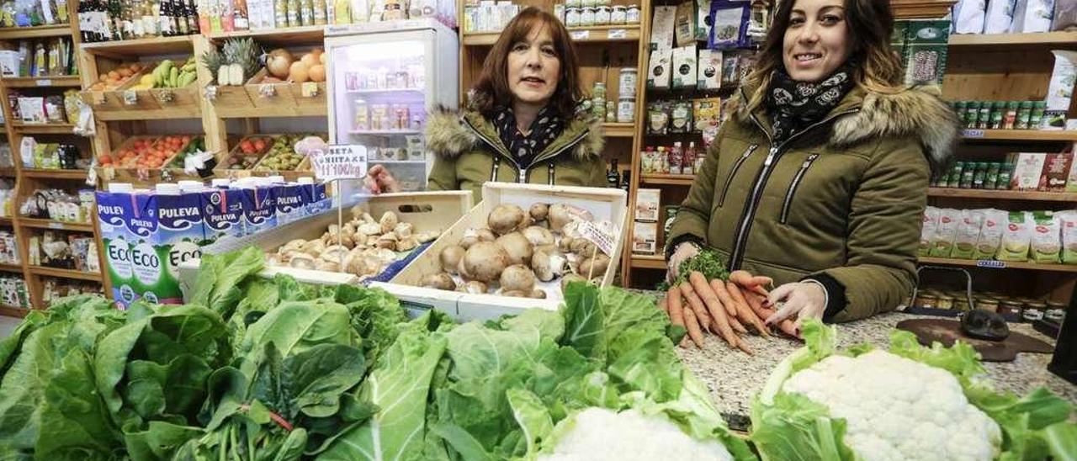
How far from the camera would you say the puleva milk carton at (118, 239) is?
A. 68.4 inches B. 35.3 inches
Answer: B
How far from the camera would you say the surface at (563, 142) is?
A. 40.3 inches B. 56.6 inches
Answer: B
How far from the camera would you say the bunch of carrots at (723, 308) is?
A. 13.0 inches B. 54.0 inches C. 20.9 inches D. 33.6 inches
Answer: D
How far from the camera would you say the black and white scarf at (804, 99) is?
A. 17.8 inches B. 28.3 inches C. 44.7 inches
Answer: C
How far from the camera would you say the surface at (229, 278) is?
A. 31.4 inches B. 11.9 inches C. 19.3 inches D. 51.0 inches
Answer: A
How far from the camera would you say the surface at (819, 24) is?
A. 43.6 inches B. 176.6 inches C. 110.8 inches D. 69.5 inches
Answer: A
